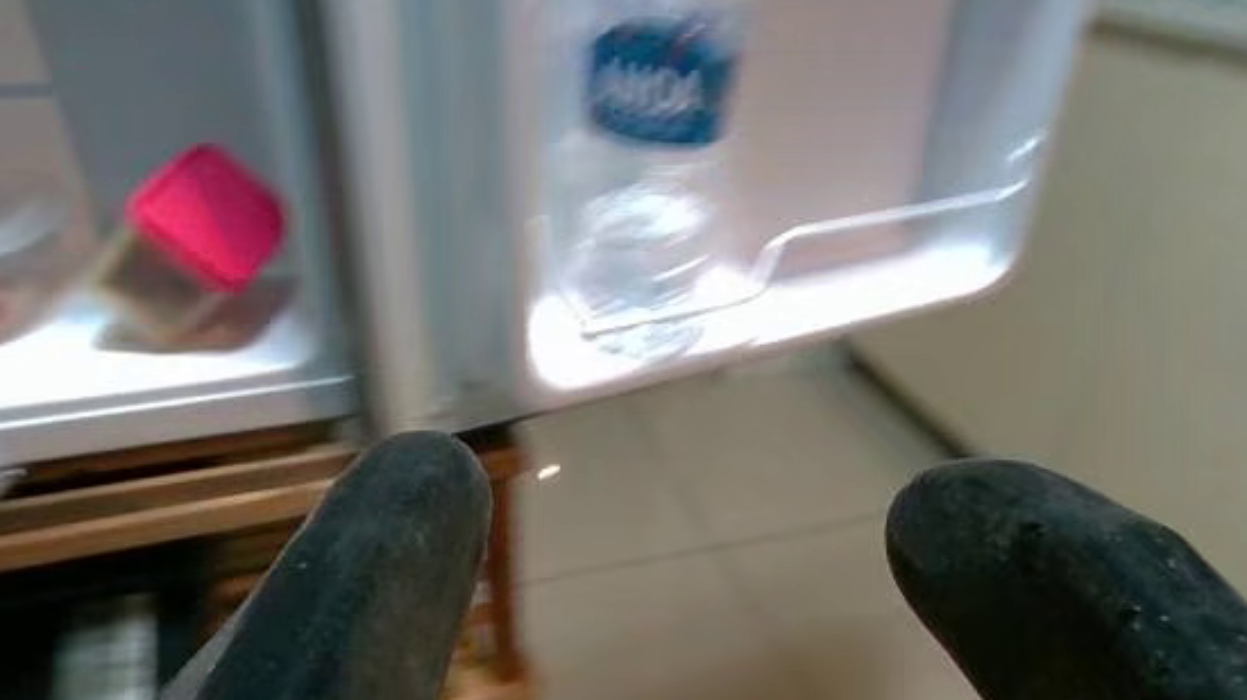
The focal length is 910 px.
(1) If you counted objects on each side of the photo's vertical midline, which side's count, left or right, would leave out the pink lid near x=202, y=207?
(A) right (B) left
Solution: A
(2) If you had to point to where the pink lid near x=202, y=207 is, would you point right or left of centre?
(A) left (B) right
Solution: A
(3) To tow the wooden rack near x=236, y=494 further from the centre of the photo, which side of it should the rope be tied to, right or left?
(A) right (B) left
Solution: B
